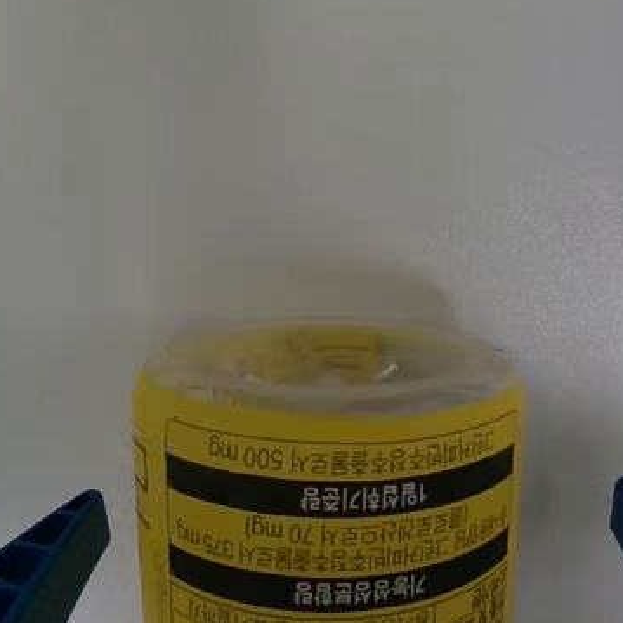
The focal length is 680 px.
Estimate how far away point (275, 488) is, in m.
0.09
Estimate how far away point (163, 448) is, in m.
0.09
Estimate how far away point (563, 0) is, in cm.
13.3
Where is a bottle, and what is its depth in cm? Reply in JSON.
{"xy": [330, 620], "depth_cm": 8.9}
